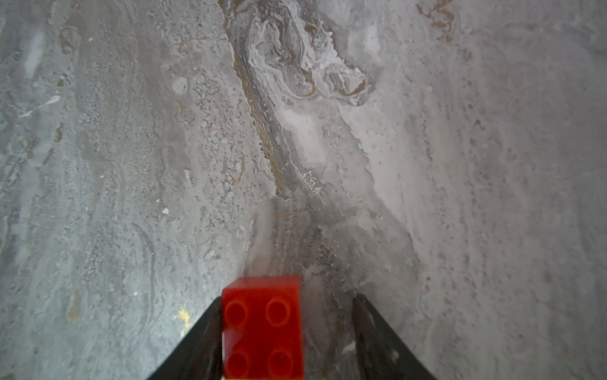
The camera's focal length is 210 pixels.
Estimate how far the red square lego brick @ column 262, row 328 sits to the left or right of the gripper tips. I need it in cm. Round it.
1 to the left
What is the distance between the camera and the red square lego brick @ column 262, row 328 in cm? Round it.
8
